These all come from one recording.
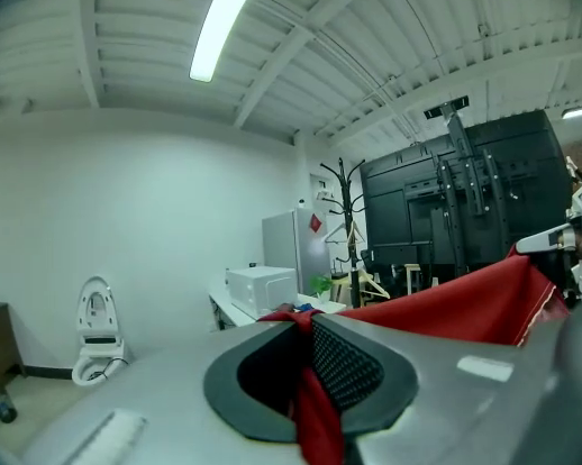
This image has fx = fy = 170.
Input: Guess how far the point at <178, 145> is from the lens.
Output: around 146 cm
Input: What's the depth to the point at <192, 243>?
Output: around 148 cm
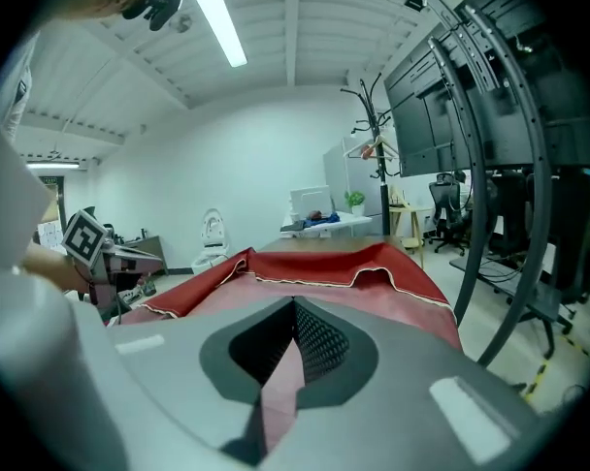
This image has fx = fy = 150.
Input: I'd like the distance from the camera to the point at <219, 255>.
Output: around 176 cm
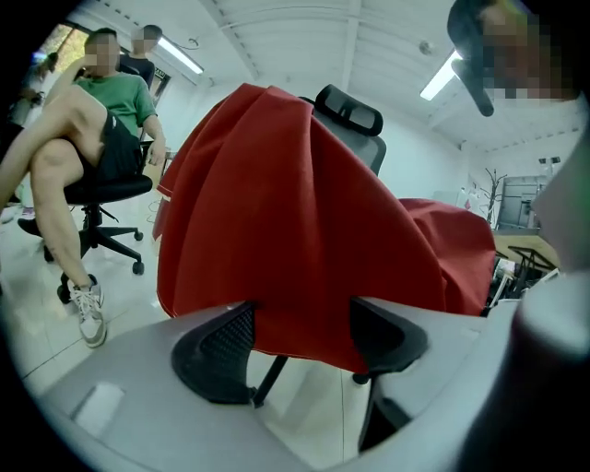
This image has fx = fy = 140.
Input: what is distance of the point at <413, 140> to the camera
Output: around 162 cm
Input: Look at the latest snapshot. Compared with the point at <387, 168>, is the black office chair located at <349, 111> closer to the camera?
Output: yes
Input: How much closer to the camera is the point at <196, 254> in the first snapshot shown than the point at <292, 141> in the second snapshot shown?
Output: 25 cm
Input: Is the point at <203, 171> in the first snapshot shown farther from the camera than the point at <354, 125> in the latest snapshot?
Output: yes
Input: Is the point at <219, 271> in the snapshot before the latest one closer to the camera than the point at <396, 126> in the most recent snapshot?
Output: yes
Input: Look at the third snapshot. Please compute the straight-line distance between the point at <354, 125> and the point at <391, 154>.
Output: around 146 cm
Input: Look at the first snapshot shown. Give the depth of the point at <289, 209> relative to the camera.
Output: around 217 cm
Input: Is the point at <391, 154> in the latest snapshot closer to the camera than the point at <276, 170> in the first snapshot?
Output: yes
